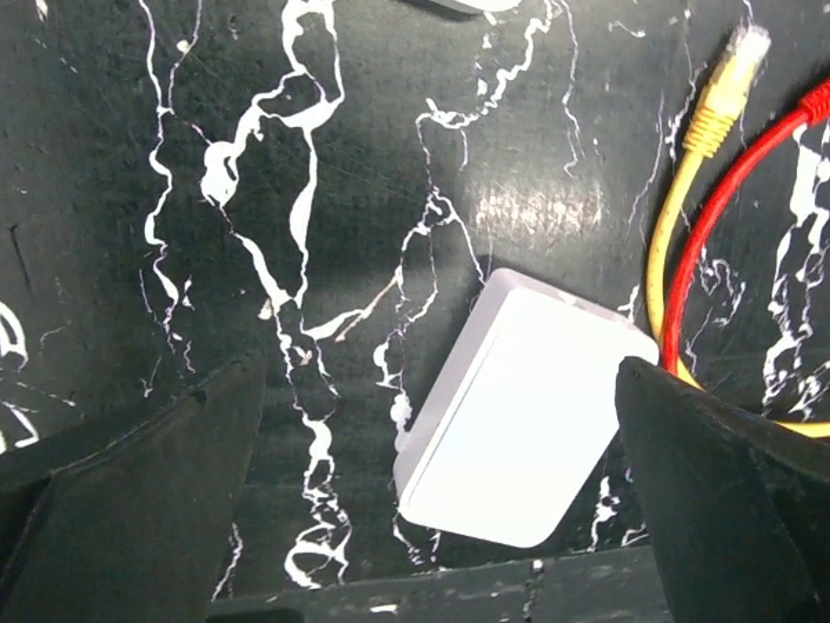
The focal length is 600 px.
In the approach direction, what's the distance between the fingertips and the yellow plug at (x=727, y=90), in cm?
10.1 centimeters forward.
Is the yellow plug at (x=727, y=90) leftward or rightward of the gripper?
Looks like right.
